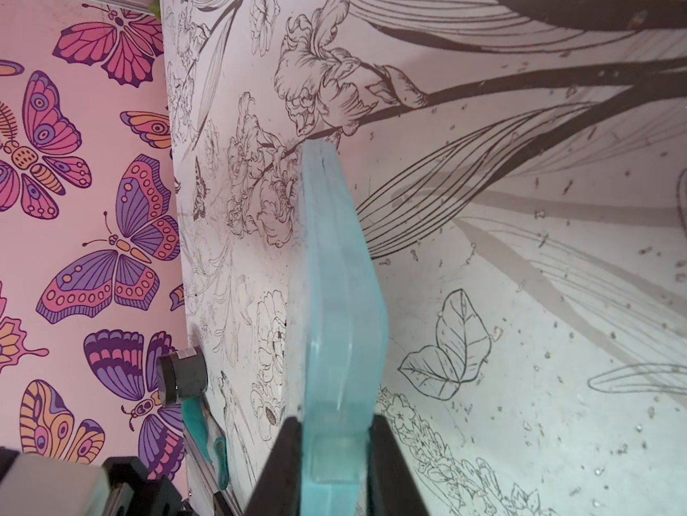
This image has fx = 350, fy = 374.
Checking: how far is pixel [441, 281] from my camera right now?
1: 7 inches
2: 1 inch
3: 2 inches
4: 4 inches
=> 1: 7 inches
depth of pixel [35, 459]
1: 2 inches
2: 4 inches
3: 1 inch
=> 2: 4 inches
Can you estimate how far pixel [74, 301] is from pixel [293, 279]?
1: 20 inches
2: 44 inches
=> 1: 20 inches
